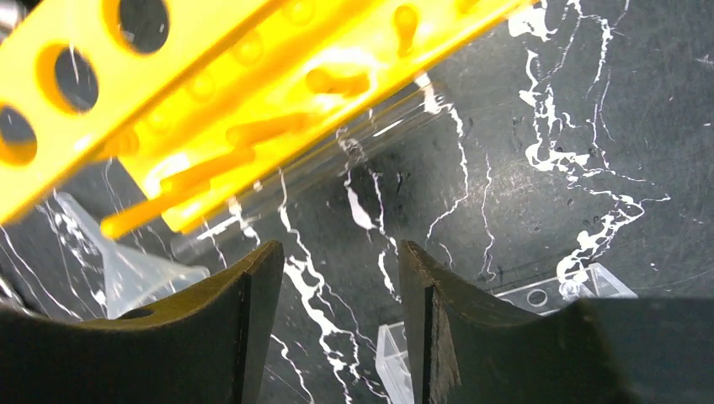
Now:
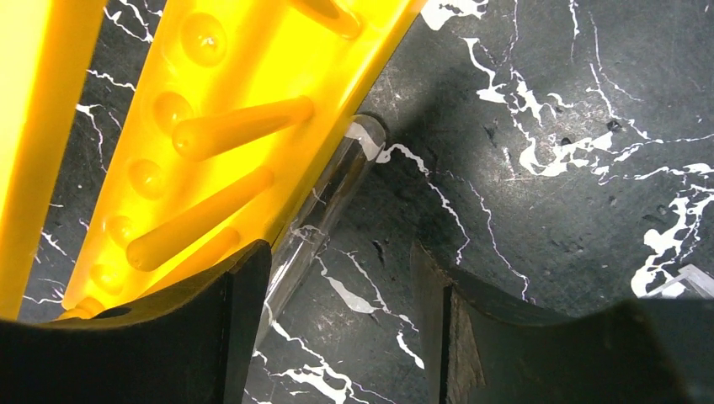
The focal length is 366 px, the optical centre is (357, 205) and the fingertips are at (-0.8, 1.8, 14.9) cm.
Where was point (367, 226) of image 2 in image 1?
[399, 158]
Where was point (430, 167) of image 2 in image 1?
[465, 131]
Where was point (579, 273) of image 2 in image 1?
[529, 247]
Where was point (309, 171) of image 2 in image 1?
[377, 96]
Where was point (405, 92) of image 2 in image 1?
[473, 69]
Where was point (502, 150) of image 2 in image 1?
[518, 139]
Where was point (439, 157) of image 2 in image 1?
[474, 127]
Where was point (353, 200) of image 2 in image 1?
[399, 136]
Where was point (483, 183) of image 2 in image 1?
[495, 158]
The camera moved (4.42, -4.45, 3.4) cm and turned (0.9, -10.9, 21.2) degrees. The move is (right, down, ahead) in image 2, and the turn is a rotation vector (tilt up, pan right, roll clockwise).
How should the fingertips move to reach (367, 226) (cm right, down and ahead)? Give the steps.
Same point in image 1: (399, 158)
Lens distortion: small
Without the rotation = (399, 158) rotated by (-0.9, 10.9, -21.2) degrees = (450, 137)
Disparity in y = 137 - 226 = -89 px
Pixels from centre = 137 - 205 = -68 px
Depth = (focal length * move down - pixels from centre * move ahead) / disparity = (366 * (-4.45) - (-68) * 3.4) / (-89) = (-1628.7 - (-231.2)) / (-89) = -1397.5 / (-89) = 15.7 cm
Right of the camera = (x - centre x) * depth / focal length = (367 - 357) * 15.7 / 366 = 0.4 cm
Down from the camera = (y - centre y) * depth / focal length = (226 - 205) * 15.7 / 366 = 0.9 cm
Offset = (right, down, depth) - fingertips = (0.4, 0.9, 15.7) - (-0.8, 1.8, 14.9) = (1.2, -0.9, 0.8) cm
Between the fingers? maybe
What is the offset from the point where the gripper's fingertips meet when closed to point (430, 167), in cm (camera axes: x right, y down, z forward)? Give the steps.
Same point in image 1: (465, 131)
Lens distortion: small
Without the rotation = (465, 131) rotated by (-0.9, 10.9, -21.2) degrees = (507, 82)
Disparity in y = 82 - 167 = -85 px
Pixels from centre = 82 - 205 = -123 px
Depth = (focal length * move down - pixels from centre * move ahead) / disparity = (366 * (-4.45) - (-123) * 3.4) / (-85) = (-1628.7 - (-418.2)) / (-85) = -1210.5 / (-85) = 14.2 cm
Right of the camera = (x - centre x) * depth / focal length = (430 - 357) * 14.2 / 366 = 2.8 cm
Down from the camera = (y - centre y) * depth / focal length = (167 - 205) * 14.2 / 366 = -1.5 cm
Offset = (right, down, depth) - fingertips = (2.8, -1.5, 14.2) - (-0.8, 1.8, 14.9) = (3.6, -3.3, -0.7) cm
Between the fingers? no
